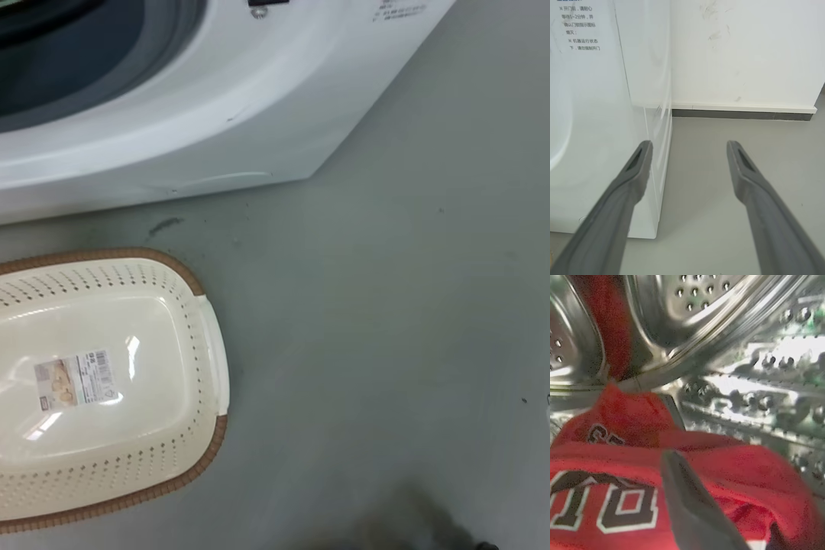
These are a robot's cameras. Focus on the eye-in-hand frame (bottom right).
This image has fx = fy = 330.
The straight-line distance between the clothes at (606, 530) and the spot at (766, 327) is 29.2 cm.
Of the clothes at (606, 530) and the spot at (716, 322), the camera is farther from the spot at (716, 322).
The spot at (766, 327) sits 36.6 cm from the camera.
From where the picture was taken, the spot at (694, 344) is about 38.2 cm away.
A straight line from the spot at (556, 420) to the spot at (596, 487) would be 22.3 cm long.
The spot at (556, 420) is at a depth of 34.2 cm.
